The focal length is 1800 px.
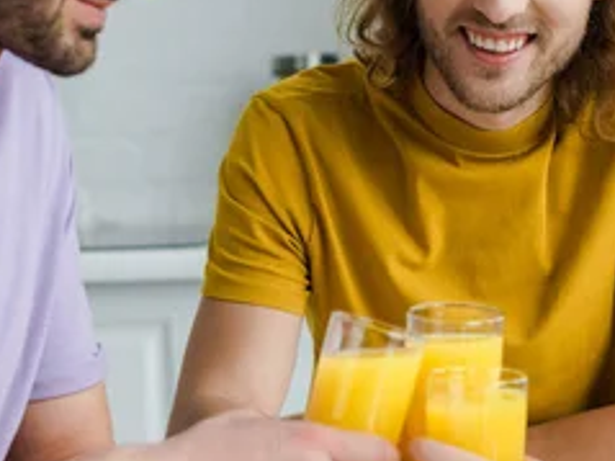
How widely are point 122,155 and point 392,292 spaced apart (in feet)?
6.09

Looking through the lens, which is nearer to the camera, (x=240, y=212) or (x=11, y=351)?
(x=11, y=351)

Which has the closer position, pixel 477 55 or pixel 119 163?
pixel 477 55

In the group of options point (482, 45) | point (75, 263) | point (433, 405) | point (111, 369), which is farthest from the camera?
point (111, 369)

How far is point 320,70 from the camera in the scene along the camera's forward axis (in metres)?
2.05

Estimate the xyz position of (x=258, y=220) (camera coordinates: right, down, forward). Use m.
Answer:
(-0.05, -0.01, 1.92)

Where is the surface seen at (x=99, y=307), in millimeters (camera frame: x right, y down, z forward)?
(-367, 136, 3204)

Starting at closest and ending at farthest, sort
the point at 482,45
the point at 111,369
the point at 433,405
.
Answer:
the point at 433,405 < the point at 482,45 < the point at 111,369

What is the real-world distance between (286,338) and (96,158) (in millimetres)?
1877

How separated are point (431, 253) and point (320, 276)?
13 centimetres

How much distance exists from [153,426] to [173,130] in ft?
2.39

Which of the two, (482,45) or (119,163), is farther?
(119,163)

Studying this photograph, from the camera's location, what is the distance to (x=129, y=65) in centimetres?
369

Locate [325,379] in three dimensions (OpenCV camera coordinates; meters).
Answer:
(0.01, 0.11, 1.27)

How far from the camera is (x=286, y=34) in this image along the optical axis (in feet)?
12.0

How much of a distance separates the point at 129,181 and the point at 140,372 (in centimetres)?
62

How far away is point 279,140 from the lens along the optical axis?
1960 millimetres

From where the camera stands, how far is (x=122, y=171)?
3.71 meters

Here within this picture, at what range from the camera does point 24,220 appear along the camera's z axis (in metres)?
1.43

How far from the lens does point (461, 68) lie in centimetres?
189

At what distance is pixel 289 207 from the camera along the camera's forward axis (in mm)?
1935

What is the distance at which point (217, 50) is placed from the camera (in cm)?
368

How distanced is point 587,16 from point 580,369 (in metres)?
0.40
